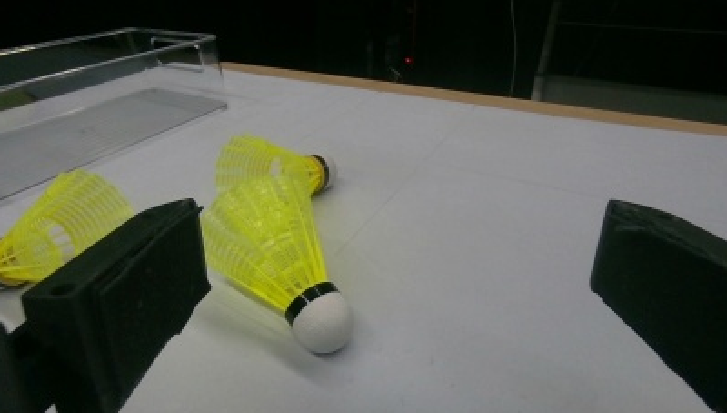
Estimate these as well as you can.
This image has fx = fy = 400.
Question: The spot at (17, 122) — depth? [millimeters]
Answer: 281 millimeters

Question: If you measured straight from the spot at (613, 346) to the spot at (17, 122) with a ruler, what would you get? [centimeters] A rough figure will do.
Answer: 39 centimeters

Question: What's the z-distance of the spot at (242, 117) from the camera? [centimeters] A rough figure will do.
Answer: 42 centimeters

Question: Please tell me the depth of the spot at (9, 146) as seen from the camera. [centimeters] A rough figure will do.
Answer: 28 centimeters

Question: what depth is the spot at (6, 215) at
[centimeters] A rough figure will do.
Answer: 28 centimeters

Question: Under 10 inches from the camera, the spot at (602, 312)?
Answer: yep

